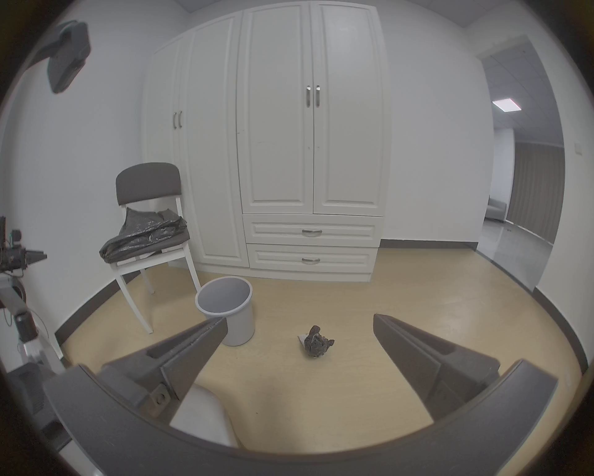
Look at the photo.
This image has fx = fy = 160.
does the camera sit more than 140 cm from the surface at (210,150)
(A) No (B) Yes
A
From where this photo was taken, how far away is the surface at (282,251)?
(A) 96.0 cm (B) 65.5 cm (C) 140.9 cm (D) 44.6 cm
A
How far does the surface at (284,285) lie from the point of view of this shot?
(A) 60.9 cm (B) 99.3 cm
B
